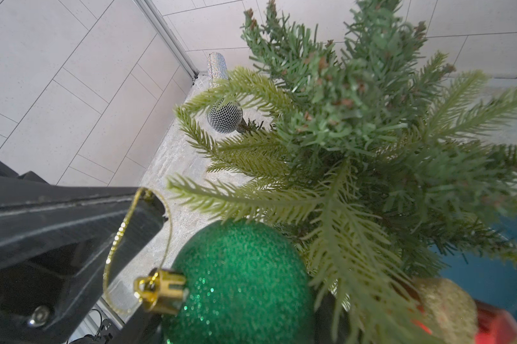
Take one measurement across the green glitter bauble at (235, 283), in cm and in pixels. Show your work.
True size ≈ 4.1 cm
Edge pixels: (186, 283), (307, 283)
Size in pixels = 307 - 186 = 121 px
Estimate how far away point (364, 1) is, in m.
0.107
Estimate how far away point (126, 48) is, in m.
0.617
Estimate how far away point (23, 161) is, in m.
0.505
